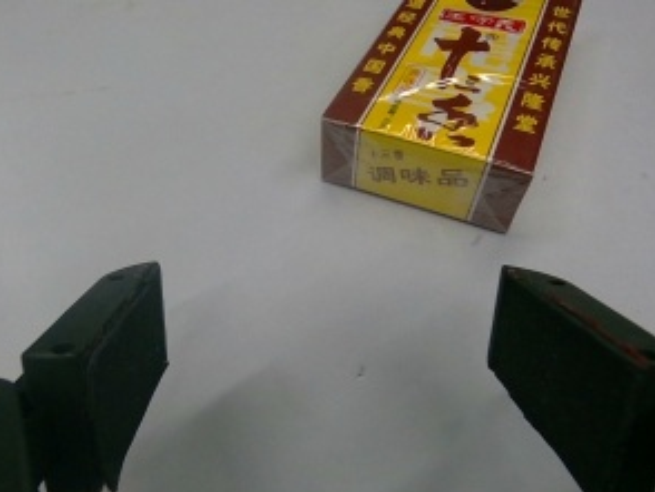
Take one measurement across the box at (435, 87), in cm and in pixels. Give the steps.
True size: about 5.8 cm
Endpoints: (356, 65), (547, 118)
Apparent size = sqrt((547 - 356)^2 + (118 - 65)^2) = 198 px
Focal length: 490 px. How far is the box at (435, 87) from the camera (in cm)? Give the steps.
Distance = focal length * true size / apparent size = 490 * 5.8 / 198 = 14.4 cm
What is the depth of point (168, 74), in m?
0.197
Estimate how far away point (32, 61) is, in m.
0.209
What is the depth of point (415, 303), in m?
0.128
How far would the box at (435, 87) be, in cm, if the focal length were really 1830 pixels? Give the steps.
Distance = focal length * true size / apparent size = 1830 * 5.8 / 198 = 53.6 cm
